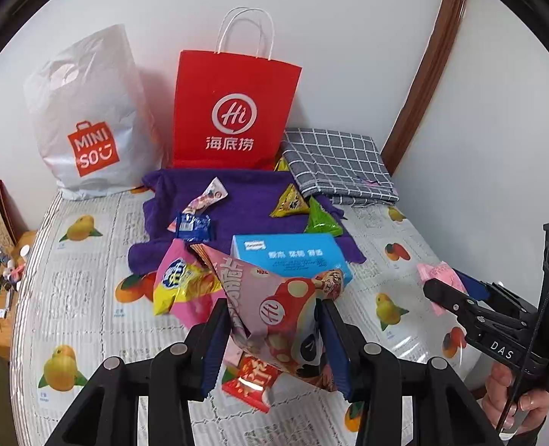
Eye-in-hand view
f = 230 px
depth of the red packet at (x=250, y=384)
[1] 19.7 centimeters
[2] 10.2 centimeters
[1] 19.7 centimeters
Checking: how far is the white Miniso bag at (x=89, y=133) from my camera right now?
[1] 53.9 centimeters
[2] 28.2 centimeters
[2] 28.2 centimeters
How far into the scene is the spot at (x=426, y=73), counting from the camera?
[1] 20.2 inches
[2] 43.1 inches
[1] 20.2 inches
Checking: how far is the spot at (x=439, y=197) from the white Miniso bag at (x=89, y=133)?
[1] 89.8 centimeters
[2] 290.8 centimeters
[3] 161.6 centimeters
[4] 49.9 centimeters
[1] 89.8 centimeters
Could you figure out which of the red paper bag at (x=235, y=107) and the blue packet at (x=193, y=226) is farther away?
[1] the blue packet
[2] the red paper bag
[2] the red paper bag
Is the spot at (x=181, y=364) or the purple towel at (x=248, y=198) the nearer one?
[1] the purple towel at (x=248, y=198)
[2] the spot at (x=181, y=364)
[2] the spot at (x=181, y=364)
